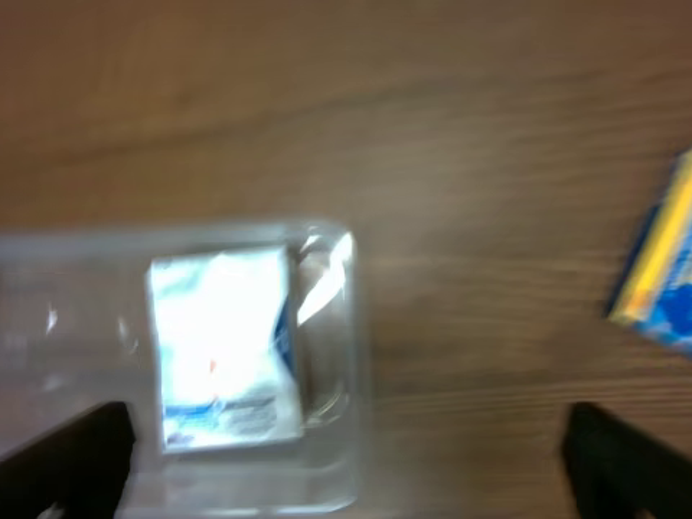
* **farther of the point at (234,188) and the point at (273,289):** The point at (234,188).
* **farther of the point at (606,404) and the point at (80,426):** The point at (606,404).
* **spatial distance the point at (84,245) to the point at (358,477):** 23.7 cm.
